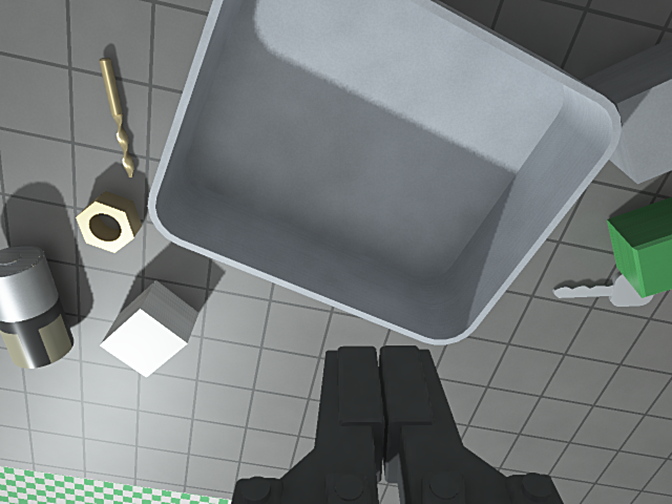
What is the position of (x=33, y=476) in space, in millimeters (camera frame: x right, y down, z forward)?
(-766, 567, 1362)

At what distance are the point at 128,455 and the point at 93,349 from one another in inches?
3.90

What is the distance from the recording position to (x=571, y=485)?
395mm

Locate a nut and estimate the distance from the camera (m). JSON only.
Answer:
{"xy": [104, 232], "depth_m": 0.286}

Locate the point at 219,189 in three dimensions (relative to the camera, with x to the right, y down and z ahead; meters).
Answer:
(-0.059, -0.032, 0.275)

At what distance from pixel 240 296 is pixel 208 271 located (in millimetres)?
24

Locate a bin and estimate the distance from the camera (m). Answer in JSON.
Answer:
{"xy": [376, 156], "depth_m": 0.265}

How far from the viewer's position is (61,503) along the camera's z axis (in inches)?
55.80

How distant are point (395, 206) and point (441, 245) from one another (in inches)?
1.37

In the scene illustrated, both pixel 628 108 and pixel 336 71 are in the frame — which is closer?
pixel 628 108

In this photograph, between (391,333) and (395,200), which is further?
(391,333)

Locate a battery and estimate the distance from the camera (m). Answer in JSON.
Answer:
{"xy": [32, 309], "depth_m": 0.284}

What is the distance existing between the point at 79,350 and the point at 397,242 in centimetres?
21.0

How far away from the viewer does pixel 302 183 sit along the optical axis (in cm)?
27.3

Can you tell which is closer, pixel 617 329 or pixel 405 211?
pixel 405 211

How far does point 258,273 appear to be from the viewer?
238 mm

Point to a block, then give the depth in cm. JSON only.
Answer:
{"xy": [641, 110], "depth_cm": 21.5}

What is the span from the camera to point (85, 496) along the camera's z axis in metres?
1.400

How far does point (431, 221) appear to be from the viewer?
0.282 metres

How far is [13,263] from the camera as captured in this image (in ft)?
0.917

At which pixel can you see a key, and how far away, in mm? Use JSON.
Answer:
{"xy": [612, 290], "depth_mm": 303}

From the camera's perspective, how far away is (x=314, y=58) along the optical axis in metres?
0.241
